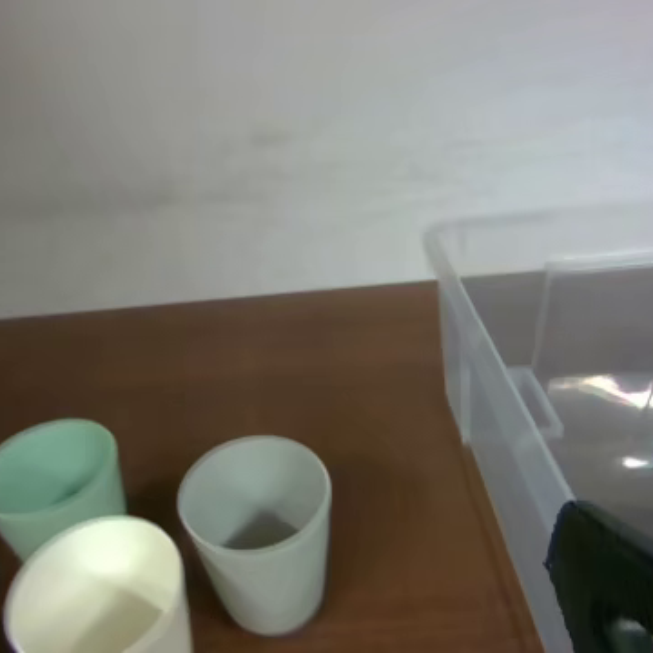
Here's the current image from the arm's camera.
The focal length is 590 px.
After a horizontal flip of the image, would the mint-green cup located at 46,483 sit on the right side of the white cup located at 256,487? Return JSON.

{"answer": "yes"}

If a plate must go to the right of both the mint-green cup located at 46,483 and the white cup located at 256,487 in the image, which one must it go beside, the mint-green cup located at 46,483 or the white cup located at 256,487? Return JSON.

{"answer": "the white cup"}

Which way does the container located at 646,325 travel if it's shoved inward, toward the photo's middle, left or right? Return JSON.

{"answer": "left"}

